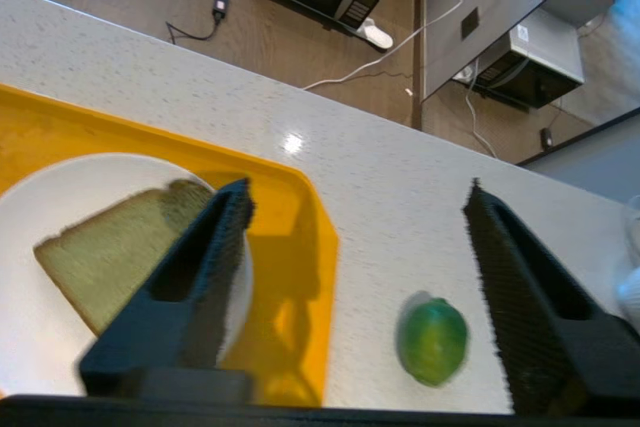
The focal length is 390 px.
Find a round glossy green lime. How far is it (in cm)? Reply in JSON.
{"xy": [432, 340], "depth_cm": 37.1}
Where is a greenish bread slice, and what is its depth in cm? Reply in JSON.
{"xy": [114, 255], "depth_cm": 28.8}
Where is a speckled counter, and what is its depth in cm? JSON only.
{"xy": [386, 196], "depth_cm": 45.2}
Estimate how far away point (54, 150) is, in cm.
31.4
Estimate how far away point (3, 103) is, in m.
0.303
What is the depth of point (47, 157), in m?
0.310
